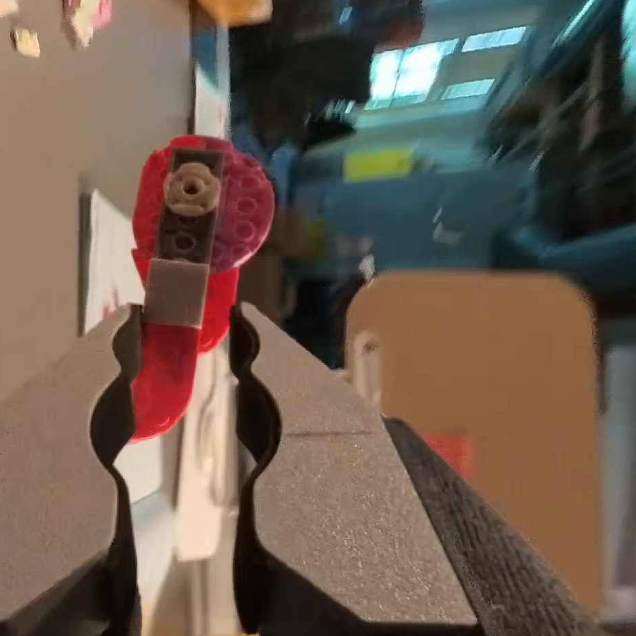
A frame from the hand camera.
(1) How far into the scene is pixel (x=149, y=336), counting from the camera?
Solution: 135 mm
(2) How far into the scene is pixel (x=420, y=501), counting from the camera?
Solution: 83 mm
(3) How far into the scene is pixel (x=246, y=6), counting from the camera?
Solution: 620 mm
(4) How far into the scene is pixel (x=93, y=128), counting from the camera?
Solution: 319 mm
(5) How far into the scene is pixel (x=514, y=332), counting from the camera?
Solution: 589 mm
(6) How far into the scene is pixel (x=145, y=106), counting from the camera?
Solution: 408 mm
